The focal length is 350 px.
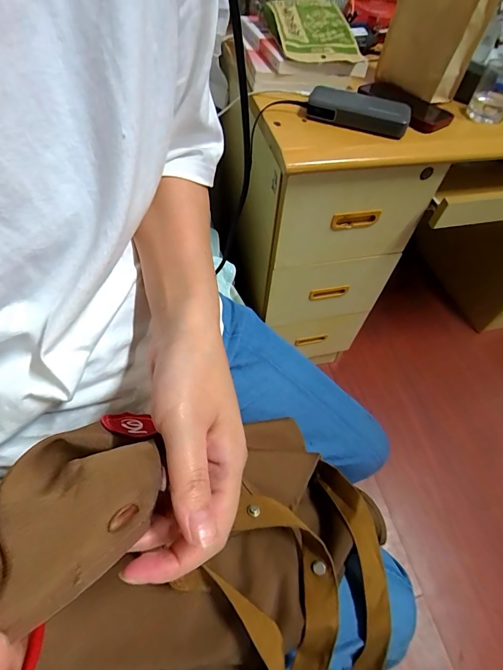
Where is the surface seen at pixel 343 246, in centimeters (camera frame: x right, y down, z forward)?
(23.1, -22.4, 84.8)

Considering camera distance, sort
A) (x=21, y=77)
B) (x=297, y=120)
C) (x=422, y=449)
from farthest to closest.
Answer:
(x=422, y=449), (x=297, y=120), (x=21, y=77)

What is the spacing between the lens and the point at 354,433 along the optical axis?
505mm

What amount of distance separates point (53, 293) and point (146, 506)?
0.140 m

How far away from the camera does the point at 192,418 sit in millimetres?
182

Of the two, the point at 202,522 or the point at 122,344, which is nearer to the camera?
the point at 202,522

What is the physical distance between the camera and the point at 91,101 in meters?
0.170

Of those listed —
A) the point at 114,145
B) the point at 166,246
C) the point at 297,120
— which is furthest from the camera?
the point at 297,120

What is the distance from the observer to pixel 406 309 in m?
1.399

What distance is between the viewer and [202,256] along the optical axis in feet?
0.846

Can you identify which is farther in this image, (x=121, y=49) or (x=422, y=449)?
(x=422, y=449)

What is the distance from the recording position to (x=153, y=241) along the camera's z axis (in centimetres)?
26.9

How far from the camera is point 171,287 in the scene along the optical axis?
0.790 ft

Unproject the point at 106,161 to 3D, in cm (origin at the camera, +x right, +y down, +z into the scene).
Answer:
(-7.6, -9.2, 18.3)

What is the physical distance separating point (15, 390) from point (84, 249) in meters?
0.098

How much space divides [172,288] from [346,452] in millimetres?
386

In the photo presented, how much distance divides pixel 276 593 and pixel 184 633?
0.250ft

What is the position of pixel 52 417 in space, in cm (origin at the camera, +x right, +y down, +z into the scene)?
(-14.7, 6.0, 26.5)

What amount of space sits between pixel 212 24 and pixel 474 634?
1228 mm

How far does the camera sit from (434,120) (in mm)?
651

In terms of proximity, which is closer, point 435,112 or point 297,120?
point 297,120

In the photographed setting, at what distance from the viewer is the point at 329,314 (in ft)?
2.833

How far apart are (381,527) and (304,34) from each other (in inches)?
31.13
